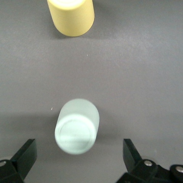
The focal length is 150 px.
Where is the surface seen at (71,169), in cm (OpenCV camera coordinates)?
(-4.0, 15.4, 28.7)

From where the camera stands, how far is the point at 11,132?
279 mm

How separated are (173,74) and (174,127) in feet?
0.335

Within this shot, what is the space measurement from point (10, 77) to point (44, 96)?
0.073 meters

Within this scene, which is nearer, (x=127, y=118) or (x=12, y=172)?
(x=12, y=172)

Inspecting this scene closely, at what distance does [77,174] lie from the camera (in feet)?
0.944

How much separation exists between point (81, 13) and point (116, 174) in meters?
0.293

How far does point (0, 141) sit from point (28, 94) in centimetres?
10.9

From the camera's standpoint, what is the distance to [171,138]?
0.943 feet

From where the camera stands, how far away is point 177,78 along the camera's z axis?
0.919ft

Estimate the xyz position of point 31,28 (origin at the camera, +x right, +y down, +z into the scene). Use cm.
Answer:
(-11.2, -11.6, 26.7)

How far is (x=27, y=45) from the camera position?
26.9 cm

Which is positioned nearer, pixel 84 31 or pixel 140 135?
pixel 84 31

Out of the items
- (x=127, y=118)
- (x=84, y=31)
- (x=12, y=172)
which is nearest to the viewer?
(x=12, y=172)

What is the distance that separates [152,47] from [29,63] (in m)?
0.230

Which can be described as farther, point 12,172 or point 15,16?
point 15,16

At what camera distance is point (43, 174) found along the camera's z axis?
0.938 feet

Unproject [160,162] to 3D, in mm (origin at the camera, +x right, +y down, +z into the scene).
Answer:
(134, 138, 290)

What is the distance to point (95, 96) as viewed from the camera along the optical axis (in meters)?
0.278

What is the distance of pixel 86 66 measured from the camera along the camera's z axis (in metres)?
0.274

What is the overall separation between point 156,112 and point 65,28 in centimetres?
22.3

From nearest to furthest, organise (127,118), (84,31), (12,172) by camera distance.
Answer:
(12,172), (84,31), (127,118)

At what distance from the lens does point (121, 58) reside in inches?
10.82
